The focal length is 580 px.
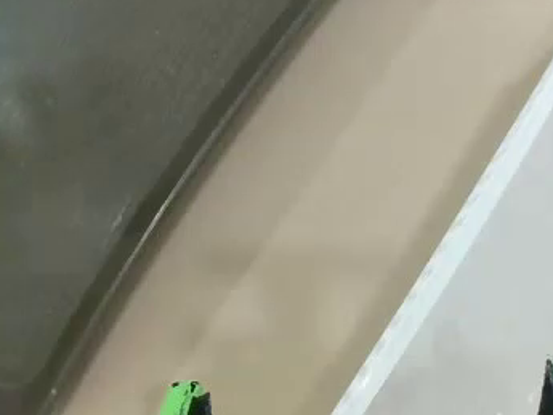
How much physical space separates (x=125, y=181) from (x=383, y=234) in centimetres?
11.5

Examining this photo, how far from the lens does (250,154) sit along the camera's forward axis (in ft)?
0.83

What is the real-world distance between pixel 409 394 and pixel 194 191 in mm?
128

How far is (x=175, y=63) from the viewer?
258 millimetres

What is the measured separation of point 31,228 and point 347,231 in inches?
5.61

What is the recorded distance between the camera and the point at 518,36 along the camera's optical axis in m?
0.26

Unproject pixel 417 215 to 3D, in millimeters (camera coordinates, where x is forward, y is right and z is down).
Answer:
(249, 61, 3)

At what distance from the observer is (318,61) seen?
0.856ft

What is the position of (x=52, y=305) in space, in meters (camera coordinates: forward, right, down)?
(0.245, -0.101, 0.041)

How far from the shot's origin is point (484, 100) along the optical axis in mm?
257

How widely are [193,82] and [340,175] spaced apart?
0.257ft

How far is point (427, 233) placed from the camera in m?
0.25

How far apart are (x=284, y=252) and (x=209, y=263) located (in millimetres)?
33

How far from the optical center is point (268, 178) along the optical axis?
0.25m

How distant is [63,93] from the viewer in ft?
0.85

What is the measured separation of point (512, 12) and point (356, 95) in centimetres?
9.4

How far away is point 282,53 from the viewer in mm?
261

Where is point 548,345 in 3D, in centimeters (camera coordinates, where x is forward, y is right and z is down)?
(23.7, 12.2, 6.2)
